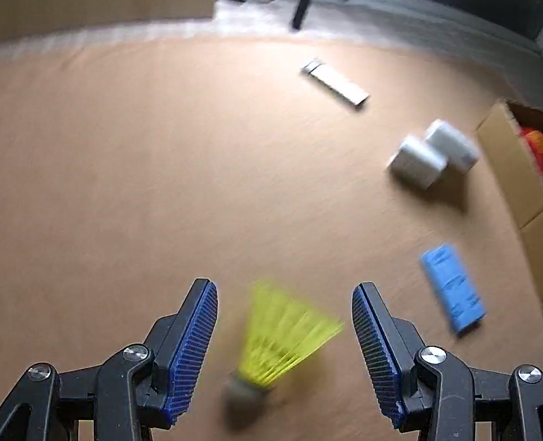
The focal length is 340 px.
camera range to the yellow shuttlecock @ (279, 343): 21.5cm
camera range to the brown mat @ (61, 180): 25.7cm
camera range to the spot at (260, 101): 34.0cm
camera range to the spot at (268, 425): 20.2cm
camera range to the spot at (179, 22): 39.3cm
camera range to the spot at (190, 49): 36.4cm
